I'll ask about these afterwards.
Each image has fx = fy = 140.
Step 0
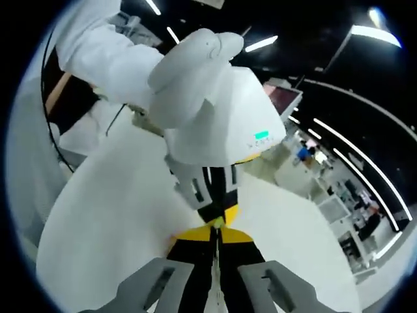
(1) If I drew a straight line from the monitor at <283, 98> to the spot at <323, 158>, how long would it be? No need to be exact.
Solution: Straight line: 405 cm.
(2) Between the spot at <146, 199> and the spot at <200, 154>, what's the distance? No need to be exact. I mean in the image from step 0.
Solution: ~19 cm
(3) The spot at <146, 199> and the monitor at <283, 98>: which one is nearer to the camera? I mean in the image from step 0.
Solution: The spot at <146, 199> is in front.
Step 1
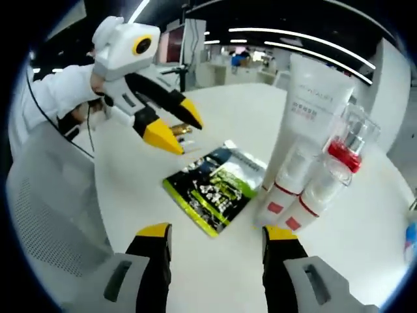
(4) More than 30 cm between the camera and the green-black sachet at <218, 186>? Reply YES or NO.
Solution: NO
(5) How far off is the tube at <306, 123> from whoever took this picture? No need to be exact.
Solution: About 10 cm from the camera.
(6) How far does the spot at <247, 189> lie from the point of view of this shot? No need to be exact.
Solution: About 20 cm.
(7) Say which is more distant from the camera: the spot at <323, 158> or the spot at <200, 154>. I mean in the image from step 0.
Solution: The spot at <323, 158> is the more distant one.
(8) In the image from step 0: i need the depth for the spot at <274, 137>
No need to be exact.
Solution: Its depth is about 7 cm.
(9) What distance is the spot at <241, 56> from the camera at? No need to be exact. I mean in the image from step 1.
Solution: 216 cm.
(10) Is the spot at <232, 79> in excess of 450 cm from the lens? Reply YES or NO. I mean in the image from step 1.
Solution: NO
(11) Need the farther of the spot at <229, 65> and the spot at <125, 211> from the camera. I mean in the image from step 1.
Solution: The spot at <229, 65> is the farther one.
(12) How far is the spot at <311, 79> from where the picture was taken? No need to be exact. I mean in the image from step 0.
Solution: Roughly 249 cm.
